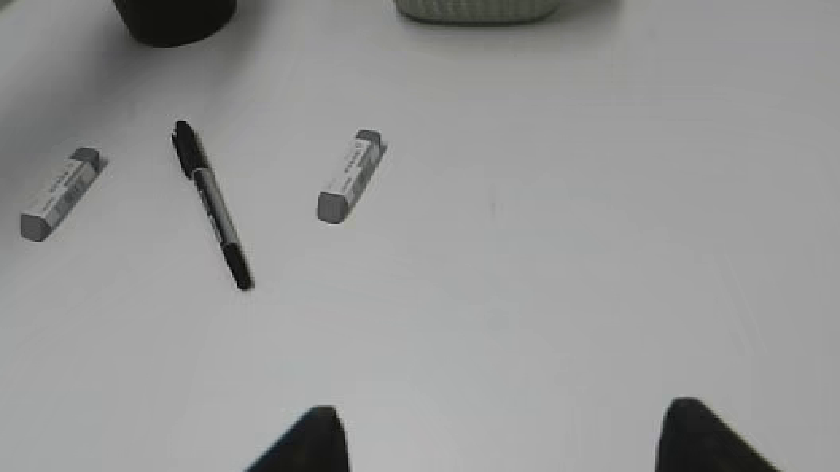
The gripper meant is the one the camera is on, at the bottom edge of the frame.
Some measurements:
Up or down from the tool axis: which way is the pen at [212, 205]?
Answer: Down
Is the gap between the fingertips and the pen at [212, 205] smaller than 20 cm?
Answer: No
